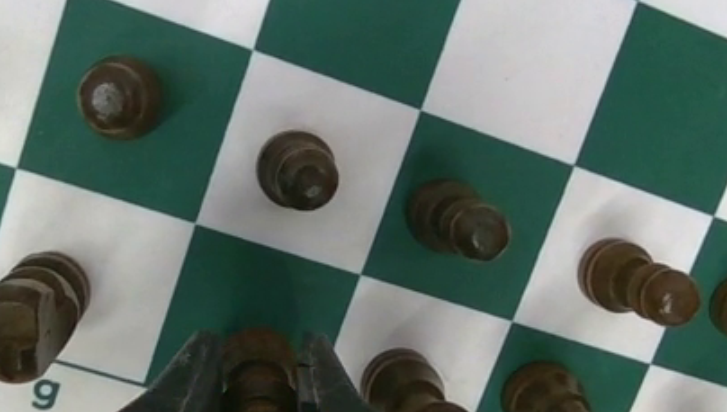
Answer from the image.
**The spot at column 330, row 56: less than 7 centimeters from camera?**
No

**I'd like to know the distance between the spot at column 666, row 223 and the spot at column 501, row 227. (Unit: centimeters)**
That's roughly 5.6 centimeters.

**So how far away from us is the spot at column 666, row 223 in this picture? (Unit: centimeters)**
It's roughly 18.1 centimeters from the lens.

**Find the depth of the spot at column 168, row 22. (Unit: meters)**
The spot at column 168, row 22 sits about 0.151 meters away.

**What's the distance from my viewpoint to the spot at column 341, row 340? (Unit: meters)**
0.168 meters or so.

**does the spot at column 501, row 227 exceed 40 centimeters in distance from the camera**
No

